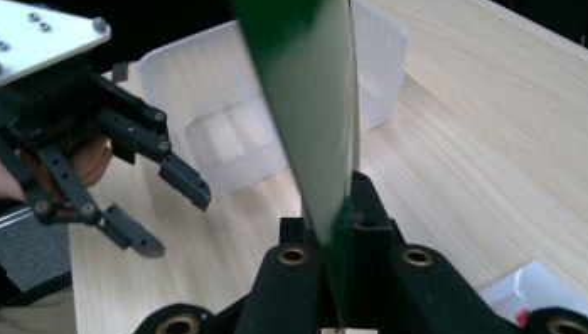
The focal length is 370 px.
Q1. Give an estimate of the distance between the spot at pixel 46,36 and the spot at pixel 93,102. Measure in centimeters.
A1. 5.9 cm

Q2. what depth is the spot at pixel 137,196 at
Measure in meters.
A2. 0.372 m

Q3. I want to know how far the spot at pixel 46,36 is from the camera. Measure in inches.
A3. 7.0 in

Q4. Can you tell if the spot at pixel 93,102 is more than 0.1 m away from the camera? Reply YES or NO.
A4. YES

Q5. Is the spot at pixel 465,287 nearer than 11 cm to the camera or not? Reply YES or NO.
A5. YES

